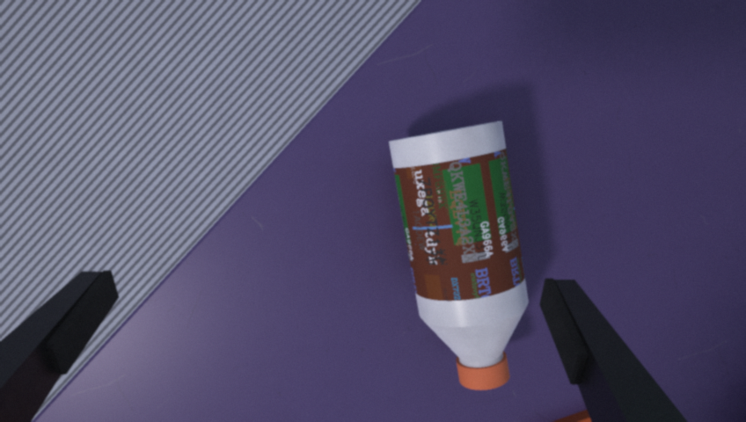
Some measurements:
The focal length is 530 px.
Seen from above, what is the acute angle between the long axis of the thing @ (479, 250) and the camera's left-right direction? About 80°.
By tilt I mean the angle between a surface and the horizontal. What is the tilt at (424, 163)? About 36°.
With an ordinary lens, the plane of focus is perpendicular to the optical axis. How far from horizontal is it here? About 8°.
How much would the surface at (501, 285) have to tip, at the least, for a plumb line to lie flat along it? About 70°.
